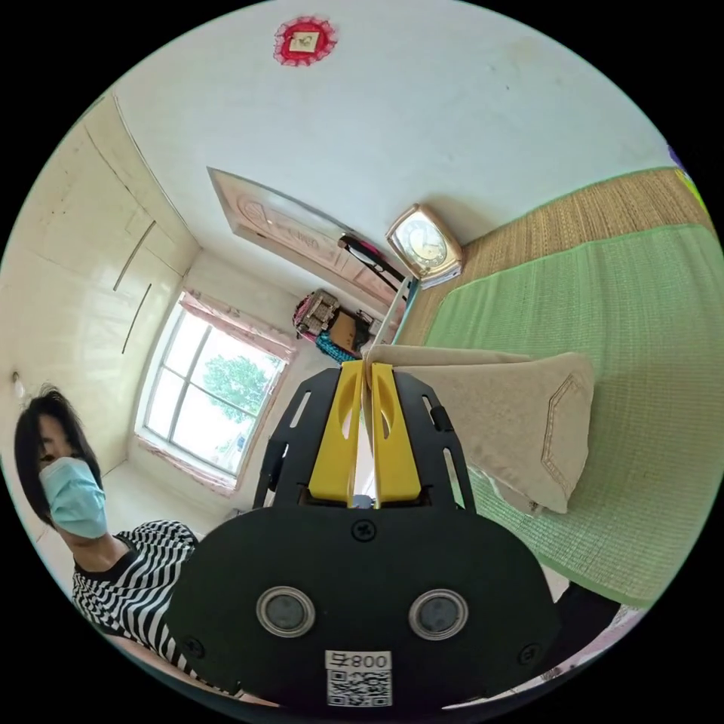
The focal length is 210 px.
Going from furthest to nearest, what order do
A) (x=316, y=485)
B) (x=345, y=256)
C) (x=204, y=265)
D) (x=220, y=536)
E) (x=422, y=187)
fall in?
(x=204, y=265)
(x=345, y=256)
(x=422, y=187)
(x=316, y=485)
(x=220, y=536)

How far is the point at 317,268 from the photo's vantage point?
6.047ft

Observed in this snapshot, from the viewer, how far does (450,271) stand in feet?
2.823

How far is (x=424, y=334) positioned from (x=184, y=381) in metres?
3.204

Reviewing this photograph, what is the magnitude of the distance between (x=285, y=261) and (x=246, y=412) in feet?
6.953

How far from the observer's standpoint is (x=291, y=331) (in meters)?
2.689

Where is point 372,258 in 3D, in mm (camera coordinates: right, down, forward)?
(48, -670, 1190)

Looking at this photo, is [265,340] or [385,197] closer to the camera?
[385,197]

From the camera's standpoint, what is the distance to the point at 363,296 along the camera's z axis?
197.9 centimetres

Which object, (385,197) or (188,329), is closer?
(385,197)

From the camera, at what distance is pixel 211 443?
2592mm

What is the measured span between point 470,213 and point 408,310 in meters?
0.590

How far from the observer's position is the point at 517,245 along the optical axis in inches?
21.26

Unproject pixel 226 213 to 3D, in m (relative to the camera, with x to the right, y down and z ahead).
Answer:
(-1.238, -1.387, 1.356)

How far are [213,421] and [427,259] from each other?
3.285 metres

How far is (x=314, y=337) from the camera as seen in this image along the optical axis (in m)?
2.277

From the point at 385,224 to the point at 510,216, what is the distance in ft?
2.028

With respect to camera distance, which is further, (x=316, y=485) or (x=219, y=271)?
(x=219, y=271)

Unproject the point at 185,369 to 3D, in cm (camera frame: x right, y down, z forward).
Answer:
(-253.3, 2.2, 236.0)

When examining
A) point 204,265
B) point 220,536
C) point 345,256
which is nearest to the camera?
point 220,536

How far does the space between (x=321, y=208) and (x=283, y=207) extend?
40.1cm

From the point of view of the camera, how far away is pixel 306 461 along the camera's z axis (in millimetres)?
67

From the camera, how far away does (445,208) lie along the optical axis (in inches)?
27.31
